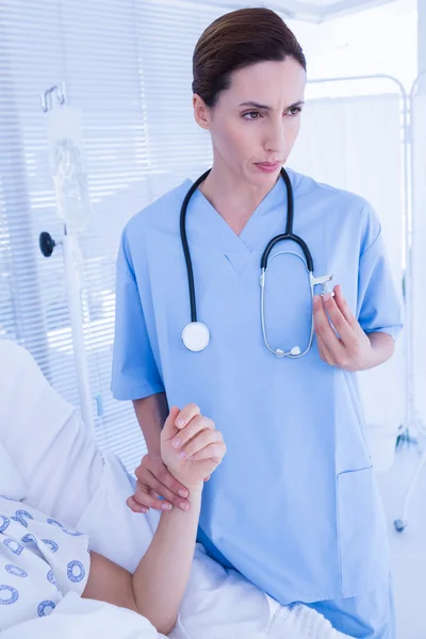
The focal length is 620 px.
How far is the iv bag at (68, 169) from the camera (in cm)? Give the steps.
Opposite edges: (61, 105), (75, 232)
True span ≈ 34.2 cm
Span in the image = √((75 - 61)² + (232 - 105)²) = 128 px
Depth = focal length × true span / span in the image = 620 × 34.2 / 128 = 165.7 cm
